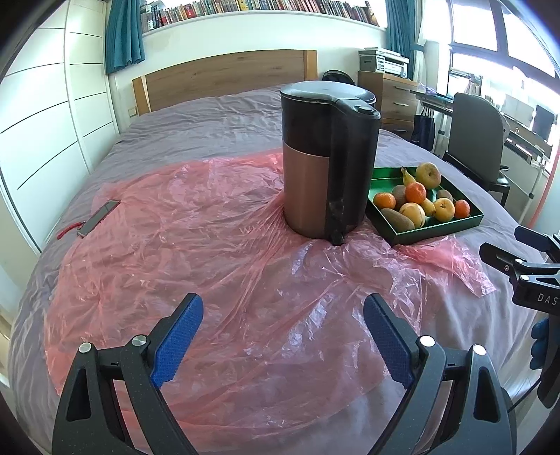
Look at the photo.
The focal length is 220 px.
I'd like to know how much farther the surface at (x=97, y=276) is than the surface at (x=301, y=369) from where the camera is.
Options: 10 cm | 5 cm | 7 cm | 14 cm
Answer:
10 cm
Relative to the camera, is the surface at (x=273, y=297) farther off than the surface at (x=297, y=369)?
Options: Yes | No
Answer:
Yes
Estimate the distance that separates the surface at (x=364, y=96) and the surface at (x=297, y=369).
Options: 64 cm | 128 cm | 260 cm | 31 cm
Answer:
31 cm
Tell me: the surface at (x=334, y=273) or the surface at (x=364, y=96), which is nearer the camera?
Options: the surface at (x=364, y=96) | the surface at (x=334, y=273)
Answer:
the surface at (x=364, y=96)
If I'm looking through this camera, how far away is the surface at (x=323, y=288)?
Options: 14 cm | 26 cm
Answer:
26 cm
